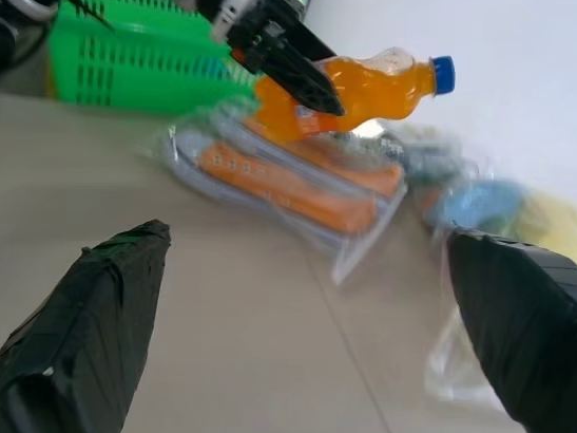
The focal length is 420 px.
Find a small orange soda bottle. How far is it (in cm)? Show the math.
Position in the image: (385, 86)
Endpoints: (348, 58), (360, 123)
Apparent span = √((360 − 348)² + (123 − 58)²) = 66 px
Real span ≈ 5.5 cm
Depth = focal length × real span ÷ apparent span = 420 × 5.5 ÷ 66 = 35.0 cm
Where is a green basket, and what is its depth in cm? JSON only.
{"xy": [159, 63], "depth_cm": 56.3}
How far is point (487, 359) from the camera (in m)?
0.083
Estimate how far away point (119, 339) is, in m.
0.072
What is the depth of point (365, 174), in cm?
51.8
